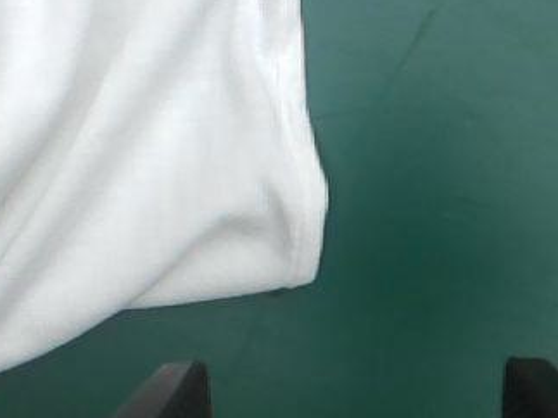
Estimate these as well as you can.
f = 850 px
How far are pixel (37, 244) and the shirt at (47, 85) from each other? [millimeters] 41
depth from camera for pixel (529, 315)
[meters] 0.222
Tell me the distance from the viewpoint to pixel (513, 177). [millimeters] 220
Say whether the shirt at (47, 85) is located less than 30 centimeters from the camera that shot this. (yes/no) yes
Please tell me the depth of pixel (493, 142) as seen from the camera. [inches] 8.7
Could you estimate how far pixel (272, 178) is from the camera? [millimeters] 218
